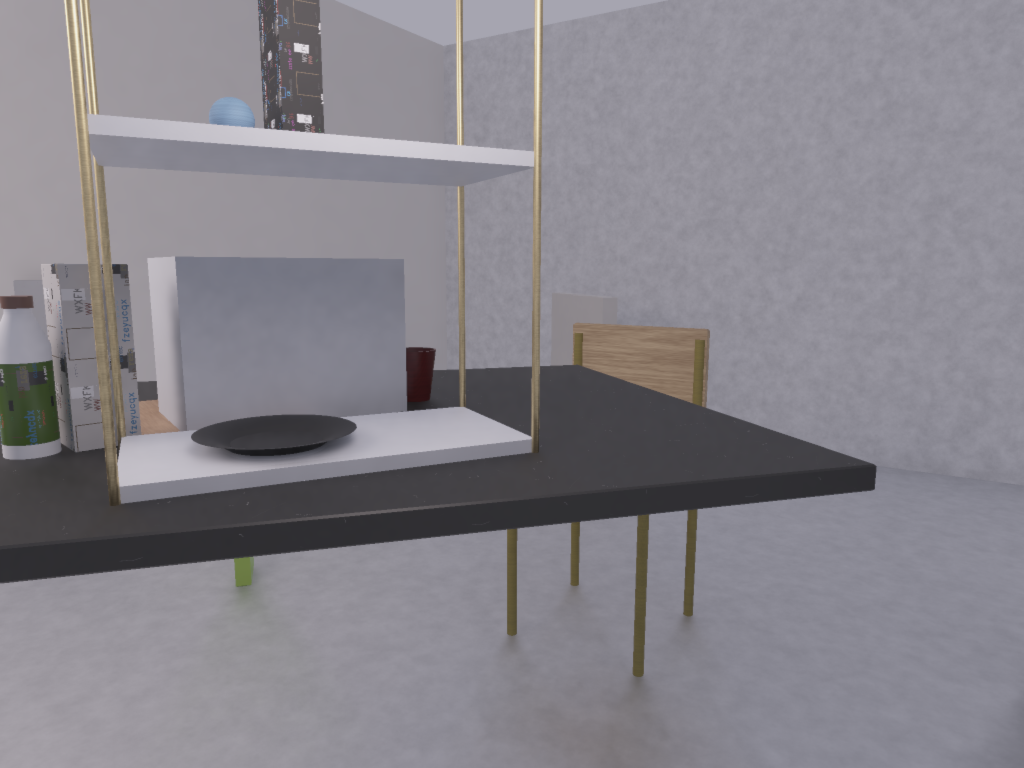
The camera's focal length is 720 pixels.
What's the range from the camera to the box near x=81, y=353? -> Depth: 81 centimeters.
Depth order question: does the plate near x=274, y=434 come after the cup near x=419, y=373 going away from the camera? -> No
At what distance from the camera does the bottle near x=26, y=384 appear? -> About 78 centimeters.
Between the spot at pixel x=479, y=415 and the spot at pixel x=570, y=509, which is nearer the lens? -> I'd say the spot at pixel x=570, y=509.
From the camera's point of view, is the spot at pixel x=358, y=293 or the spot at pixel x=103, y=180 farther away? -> The spot at pixel x=358, y=293 sits farther back.
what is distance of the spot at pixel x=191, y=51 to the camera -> 335 centimeters, roughly.
